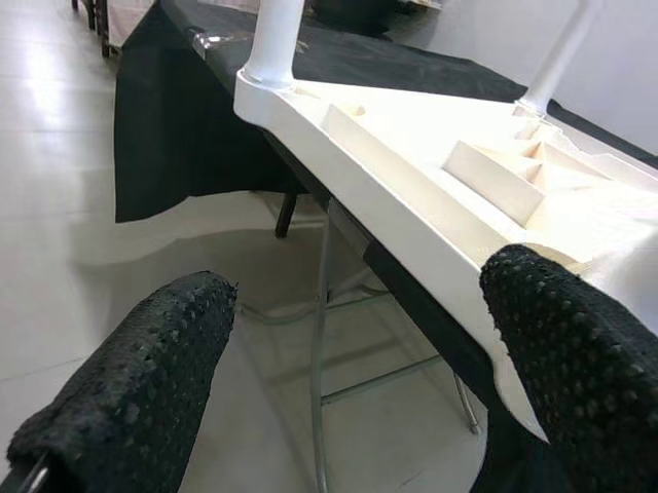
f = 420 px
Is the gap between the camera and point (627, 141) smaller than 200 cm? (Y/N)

Y

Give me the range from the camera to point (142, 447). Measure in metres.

0.060 m

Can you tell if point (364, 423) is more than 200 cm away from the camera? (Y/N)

N

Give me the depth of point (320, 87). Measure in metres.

0.424 m

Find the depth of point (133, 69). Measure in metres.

0.774 m

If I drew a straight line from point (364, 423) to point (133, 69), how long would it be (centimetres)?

86.1 cm

